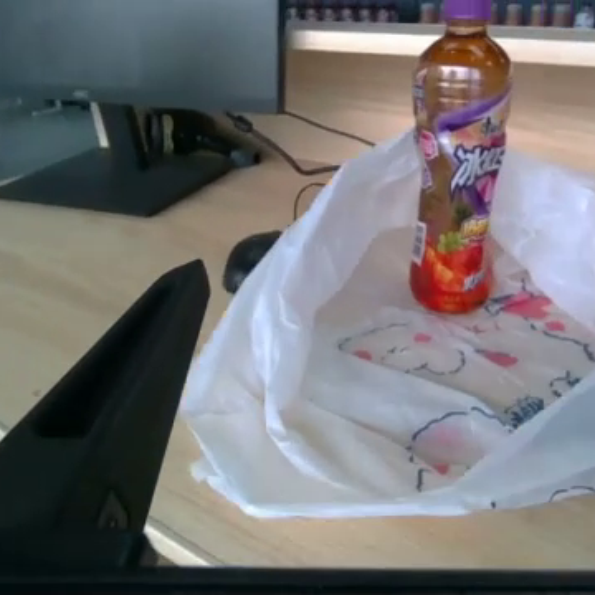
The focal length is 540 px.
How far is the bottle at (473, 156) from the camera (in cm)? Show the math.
Physical size ≈ 5.4 cm
Edge pixels: (424, 156), (503, 157)
Size in pixels = √((503 - 424)² + (157 - 156)²) = 79 px
Depth = focal length × physical size / size in pixels = 540 × 5.4 / 79 = 36.9 cm
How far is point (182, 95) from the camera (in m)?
0.599
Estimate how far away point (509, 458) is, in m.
0.259
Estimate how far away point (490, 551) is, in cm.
25.8
